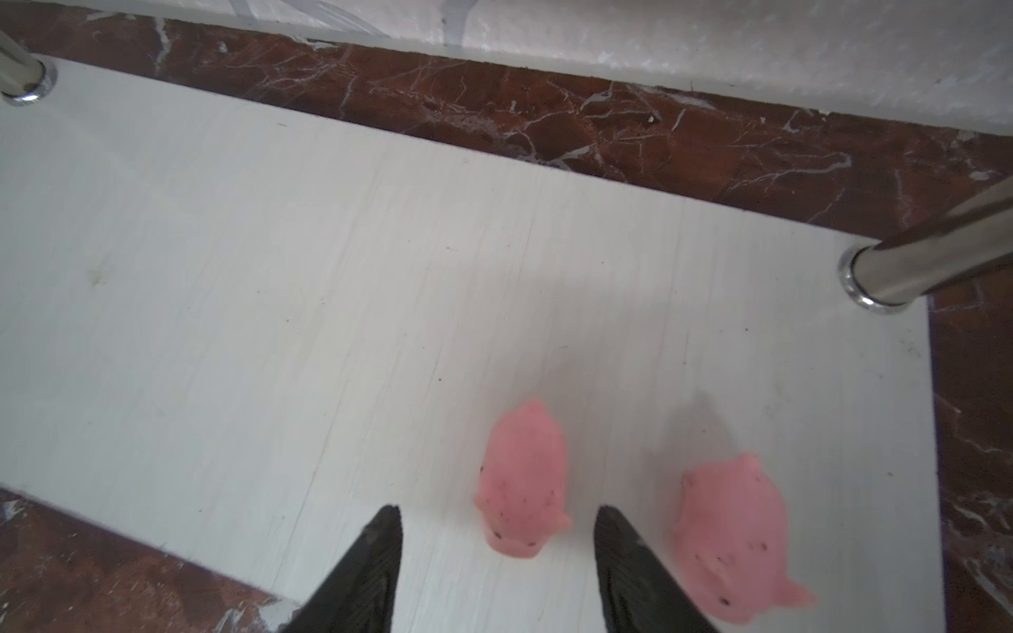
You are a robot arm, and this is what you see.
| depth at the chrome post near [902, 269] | 14.2 cm. |
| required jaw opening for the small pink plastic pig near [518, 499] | 3.0 cm. |
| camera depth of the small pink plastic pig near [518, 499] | 11.7 cm. |
